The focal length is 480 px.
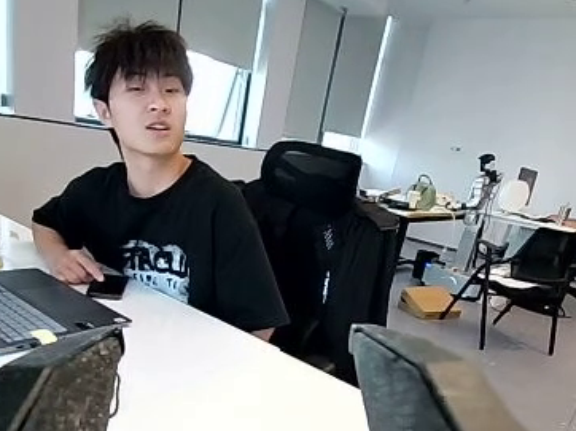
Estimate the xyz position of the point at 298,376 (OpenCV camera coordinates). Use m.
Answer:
(0.019, 0.260, 0.761)

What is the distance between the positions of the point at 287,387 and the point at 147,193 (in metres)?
0.506

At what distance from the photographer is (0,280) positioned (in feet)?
2.806

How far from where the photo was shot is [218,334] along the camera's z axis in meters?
0.858

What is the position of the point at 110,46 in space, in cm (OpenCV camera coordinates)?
(-32.1, -29.8, 90.4)

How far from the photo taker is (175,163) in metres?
0.981

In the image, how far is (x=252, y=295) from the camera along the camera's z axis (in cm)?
95.9

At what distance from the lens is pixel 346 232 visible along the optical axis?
1291 millimetres

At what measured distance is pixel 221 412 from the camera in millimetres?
607

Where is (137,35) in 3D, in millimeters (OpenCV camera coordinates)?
(-270, -314, 904)

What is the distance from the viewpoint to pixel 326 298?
126.3cm

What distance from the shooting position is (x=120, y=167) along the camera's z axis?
105.2 cm

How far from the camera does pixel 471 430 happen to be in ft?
0.202

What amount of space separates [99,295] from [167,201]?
0.774 feet
